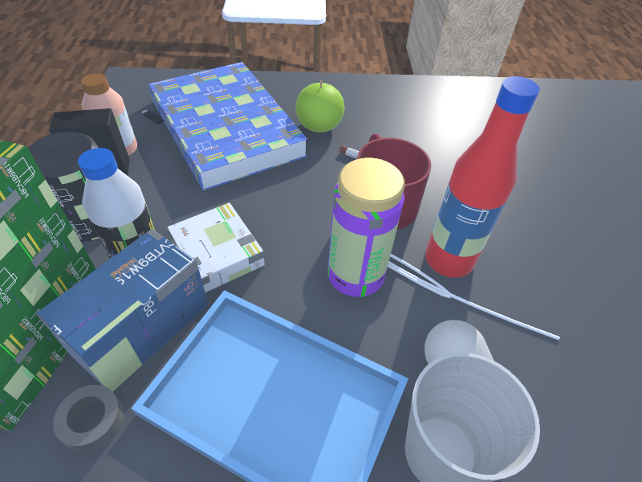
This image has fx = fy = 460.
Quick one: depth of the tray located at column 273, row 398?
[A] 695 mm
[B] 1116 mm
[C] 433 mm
[C] 433 mm
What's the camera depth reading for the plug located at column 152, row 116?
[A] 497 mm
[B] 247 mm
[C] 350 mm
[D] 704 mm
[D] 704 mm
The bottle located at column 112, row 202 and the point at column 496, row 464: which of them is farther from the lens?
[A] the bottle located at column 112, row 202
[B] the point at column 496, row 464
[A] the bottle located at column 112, row 202
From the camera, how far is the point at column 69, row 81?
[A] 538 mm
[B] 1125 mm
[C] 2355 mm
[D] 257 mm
[C] 2355 mm
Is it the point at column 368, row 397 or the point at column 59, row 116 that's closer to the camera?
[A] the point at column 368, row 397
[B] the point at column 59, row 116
[A] the point at column 368, row 397
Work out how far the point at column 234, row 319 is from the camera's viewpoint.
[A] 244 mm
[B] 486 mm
[B] 486 mm
